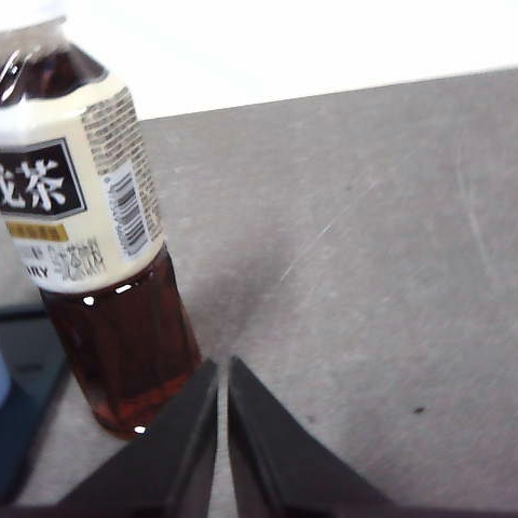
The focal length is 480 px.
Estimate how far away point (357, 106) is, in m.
0.601
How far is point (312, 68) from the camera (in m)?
0.647
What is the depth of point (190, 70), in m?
0.655
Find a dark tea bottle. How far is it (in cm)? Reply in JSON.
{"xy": [58, 150], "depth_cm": 17.1}
